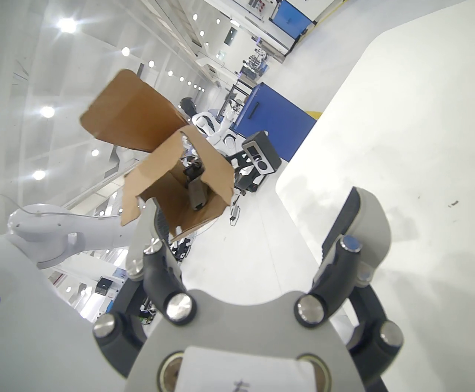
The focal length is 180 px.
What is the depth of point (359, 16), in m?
2.346
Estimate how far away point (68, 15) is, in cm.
283.2
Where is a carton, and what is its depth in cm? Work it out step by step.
Pixel: (129, 114)
Edge pixels: (88, 108), (206, 222)
Size in the image = √((206 - 88)² + (222 - 108)²) = 164 px
Real size ≈ 16.2 cm
Depth = focal length × real size / size in the image = 180 × 16.2 / 164 = 17.8 cm
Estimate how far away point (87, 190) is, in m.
5.217
